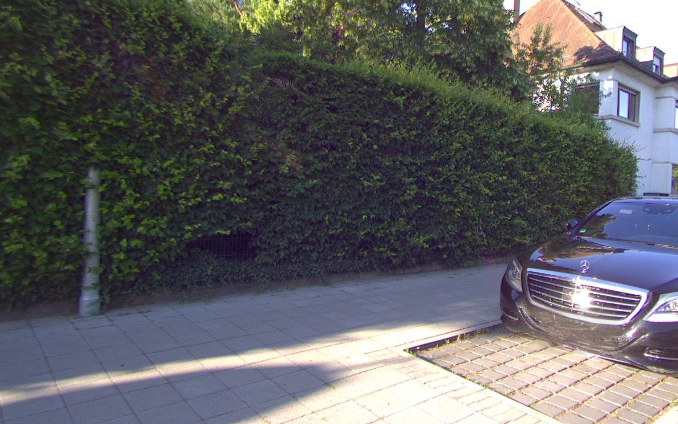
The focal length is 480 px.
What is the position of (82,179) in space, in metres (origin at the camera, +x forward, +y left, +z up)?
(4.83, 2.44, 0.30)

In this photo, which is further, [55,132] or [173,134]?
[173,134]

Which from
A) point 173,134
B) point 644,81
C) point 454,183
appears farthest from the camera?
point 644,81

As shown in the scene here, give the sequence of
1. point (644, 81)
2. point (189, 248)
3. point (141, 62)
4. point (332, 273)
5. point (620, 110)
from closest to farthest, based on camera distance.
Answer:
point (141, 62) < point (189, 248) < point (332, 273) < point (644, 81) < point (620, 110)

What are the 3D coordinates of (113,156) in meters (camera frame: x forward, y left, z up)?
(5.00, 2.23, 0.54)

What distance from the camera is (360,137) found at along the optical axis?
6.67 metres

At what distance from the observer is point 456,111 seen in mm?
7584

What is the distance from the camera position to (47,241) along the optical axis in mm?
4712

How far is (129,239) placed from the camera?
5.03 m

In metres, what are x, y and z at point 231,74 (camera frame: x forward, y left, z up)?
(5.57, 1.21, 1.50)

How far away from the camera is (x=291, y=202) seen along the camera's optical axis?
621 cm

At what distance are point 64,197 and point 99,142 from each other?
0.59 m

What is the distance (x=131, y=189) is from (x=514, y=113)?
21.6ft

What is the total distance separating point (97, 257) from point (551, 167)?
8.41 meters

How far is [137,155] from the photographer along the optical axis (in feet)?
16.7

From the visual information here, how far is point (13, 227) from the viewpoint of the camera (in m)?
4.60

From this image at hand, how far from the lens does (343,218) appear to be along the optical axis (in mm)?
6619

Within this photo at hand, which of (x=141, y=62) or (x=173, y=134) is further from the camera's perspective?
(x=173, y=134)

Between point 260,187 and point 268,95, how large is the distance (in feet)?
3.59

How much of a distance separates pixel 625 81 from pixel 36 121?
846 inches

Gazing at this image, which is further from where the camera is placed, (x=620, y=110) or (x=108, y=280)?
(x=620, y=110)

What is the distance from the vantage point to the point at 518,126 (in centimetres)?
892

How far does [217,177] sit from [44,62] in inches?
74.3
